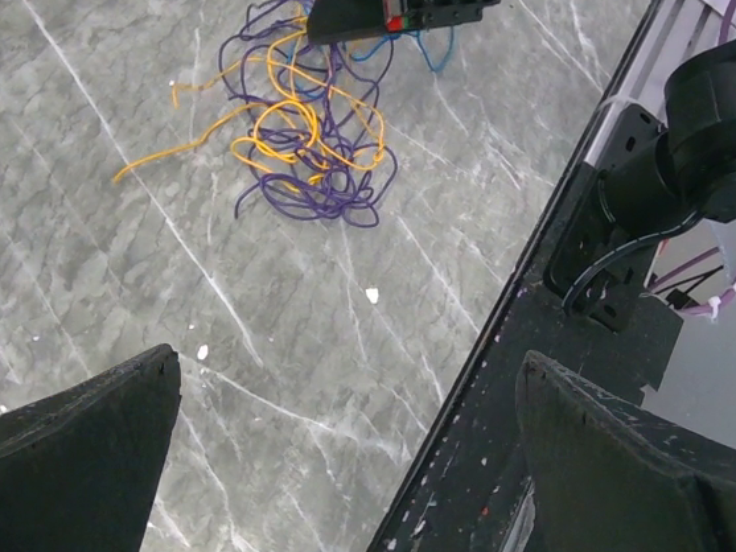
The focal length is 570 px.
nearest pick (the point at (x=385, y=231), the point at (x=679, y=29)):
the point at (x=385, y=231)
the point at (x=260, y=289) distance from lens:
33.2 cm
the point at (x=164, y=233) z distance from camera:
32.6 cm
the point at (x=366, y=12) z distance from camera:
29.4 cm
the point at (x=45, y=275) camera range:
29.8 cm
measured depth of the point at (x=383, y=194):
38.1 cm
the point at (x=260, y=289) → the point at (x=679, y=29) length:
48.5 cm
